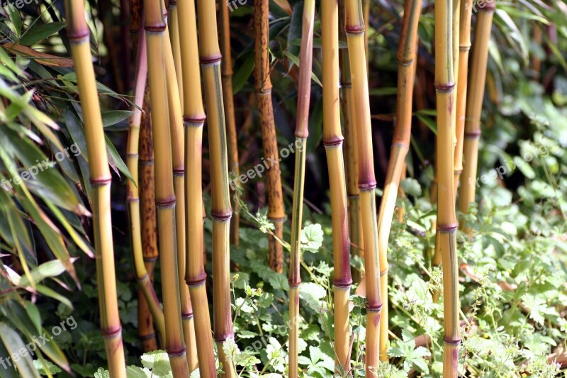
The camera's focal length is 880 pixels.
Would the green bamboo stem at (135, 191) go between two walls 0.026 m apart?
Yes.
